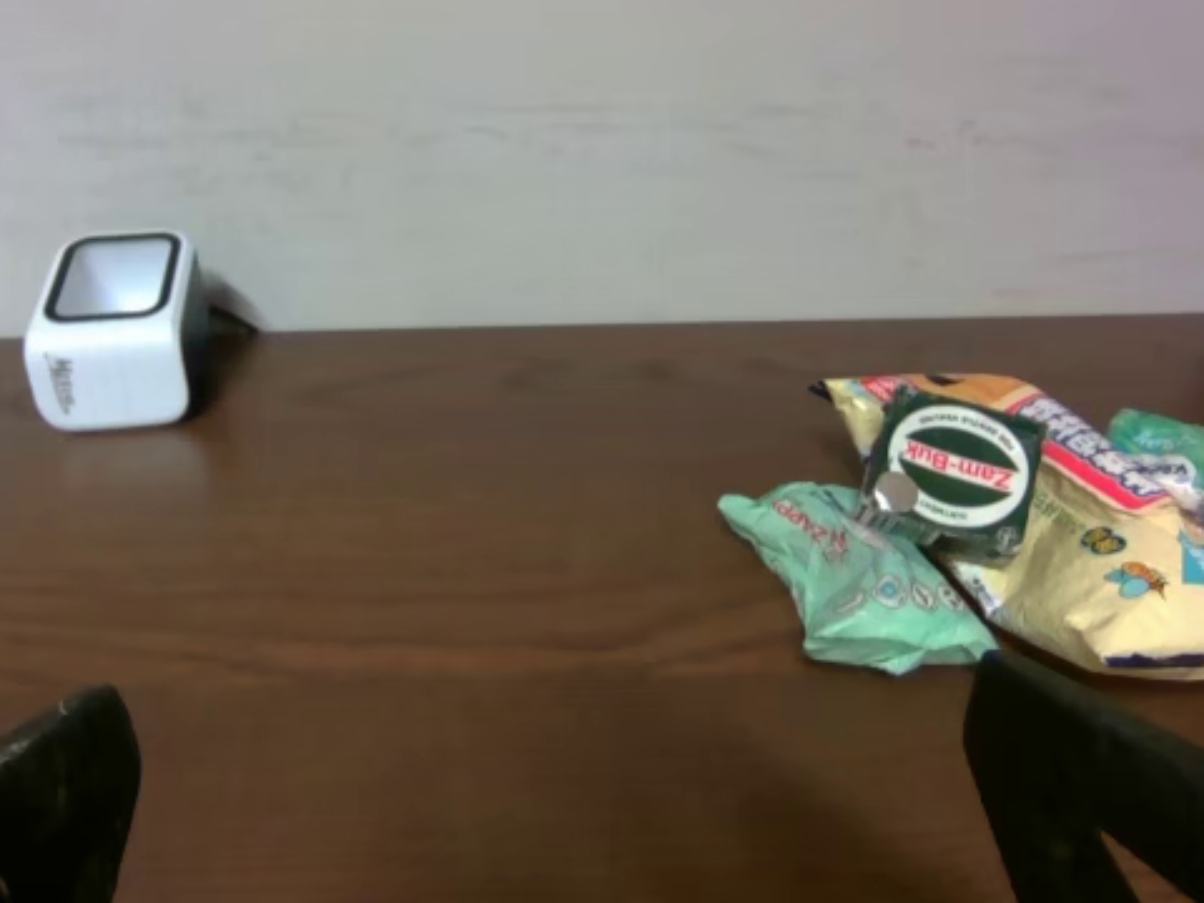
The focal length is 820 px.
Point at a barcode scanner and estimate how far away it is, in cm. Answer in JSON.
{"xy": [114, 332], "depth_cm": 46.9}
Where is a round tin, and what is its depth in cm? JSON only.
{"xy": [951, 470], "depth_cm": 34.2}
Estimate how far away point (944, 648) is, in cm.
30.7
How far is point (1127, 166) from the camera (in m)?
0.571
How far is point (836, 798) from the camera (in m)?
0.273
